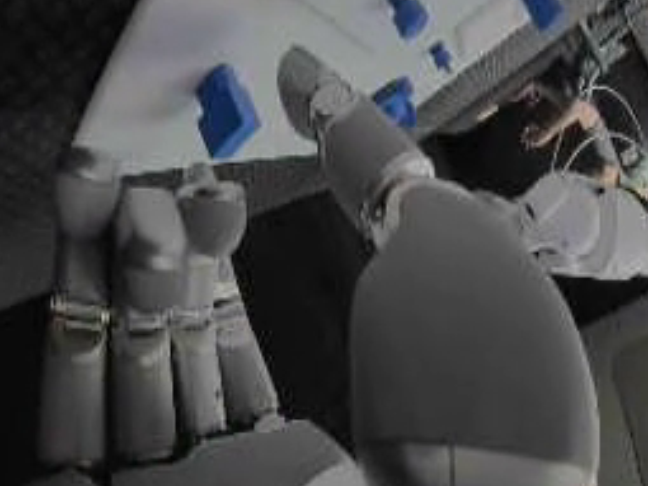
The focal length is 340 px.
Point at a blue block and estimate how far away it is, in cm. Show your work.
Position in the image: (229, 115)
Edges: (206, 78), (240, 146)
Size in the image = √((240 − 206)² + (146 − 78)²) = 76 px
Actual size ≈ 2.6 cm
Distance from the camera = focal length × actual size / size in the image = 340 × 2.6 / 76 = 11.6 cm
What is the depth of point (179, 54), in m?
0.106
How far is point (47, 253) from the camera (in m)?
0.193
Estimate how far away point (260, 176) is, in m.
0.315
